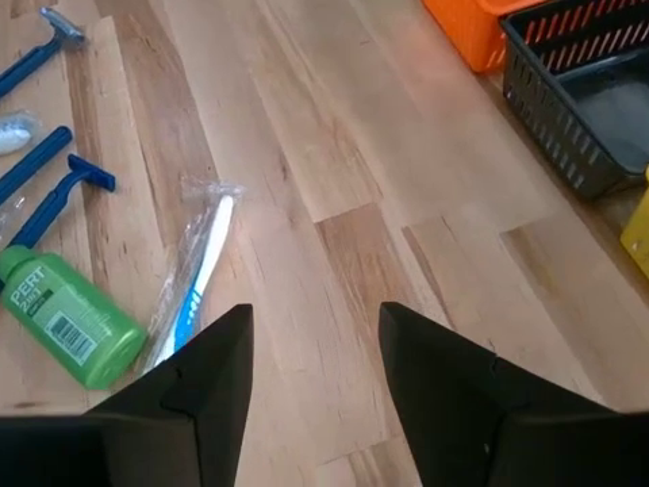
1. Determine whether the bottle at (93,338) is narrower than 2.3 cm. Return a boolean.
False
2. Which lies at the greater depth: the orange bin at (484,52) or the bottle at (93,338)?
The orange bin
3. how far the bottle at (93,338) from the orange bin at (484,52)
27.6 cm
